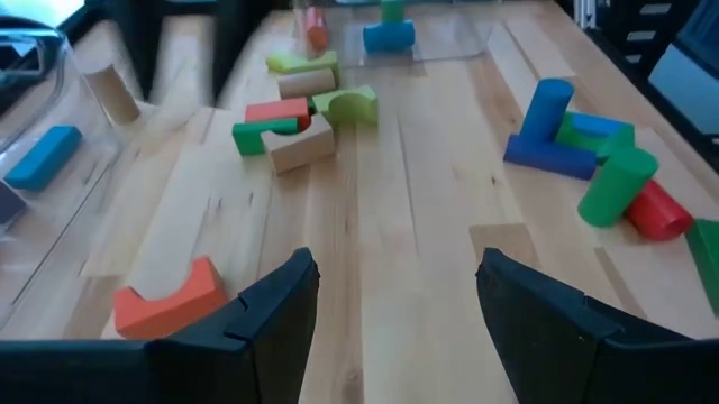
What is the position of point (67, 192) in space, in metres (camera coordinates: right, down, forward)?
(-0.271, -0.012, 0.331)

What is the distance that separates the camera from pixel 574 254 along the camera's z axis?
10.68 inches

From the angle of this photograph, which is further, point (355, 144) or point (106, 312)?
point (355, 144)

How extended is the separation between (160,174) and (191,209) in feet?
0.202

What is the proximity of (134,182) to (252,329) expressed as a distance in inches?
13.37

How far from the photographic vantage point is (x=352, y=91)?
36.6cm

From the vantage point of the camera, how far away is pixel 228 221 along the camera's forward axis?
30.3cm

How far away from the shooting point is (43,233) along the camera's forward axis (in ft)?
0.983

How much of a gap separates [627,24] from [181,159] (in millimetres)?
712

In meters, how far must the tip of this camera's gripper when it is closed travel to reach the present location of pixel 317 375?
0.146

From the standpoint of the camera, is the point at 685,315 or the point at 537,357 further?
the point at 685,315

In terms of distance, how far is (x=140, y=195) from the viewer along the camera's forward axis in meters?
0.325

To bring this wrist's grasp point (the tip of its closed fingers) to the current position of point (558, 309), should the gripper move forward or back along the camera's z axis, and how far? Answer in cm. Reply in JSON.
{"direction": "back", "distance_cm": 4.1}

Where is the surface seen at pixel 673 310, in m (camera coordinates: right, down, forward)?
(0.207, 0.070, 0.240)

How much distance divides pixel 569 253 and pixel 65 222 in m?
0.411

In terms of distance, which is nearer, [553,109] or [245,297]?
[245,297]

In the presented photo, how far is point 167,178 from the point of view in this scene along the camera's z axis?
0.338 m

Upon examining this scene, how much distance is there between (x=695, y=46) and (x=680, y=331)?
262.3 cm

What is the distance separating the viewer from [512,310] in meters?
0.084

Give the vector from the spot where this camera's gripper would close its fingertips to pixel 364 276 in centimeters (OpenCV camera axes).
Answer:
(-0.9, 3.3, 15.6)

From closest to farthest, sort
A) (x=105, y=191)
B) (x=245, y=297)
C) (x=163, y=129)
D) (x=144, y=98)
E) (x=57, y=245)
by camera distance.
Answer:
(x=245, y=297)
(x=144, y=98)
(x=57, y=245)
(x=105, y=191)
(x=163, y=129)

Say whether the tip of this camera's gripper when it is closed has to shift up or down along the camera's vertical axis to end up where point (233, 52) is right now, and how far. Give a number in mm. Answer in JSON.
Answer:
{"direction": "up", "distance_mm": 97}

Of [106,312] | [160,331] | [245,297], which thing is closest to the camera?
[245,297]

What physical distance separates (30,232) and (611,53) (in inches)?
25.60

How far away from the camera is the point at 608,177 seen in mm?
258

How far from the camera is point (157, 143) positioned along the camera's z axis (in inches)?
14.70

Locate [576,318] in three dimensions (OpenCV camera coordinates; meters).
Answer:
(0.038, 0.020, 0.065)
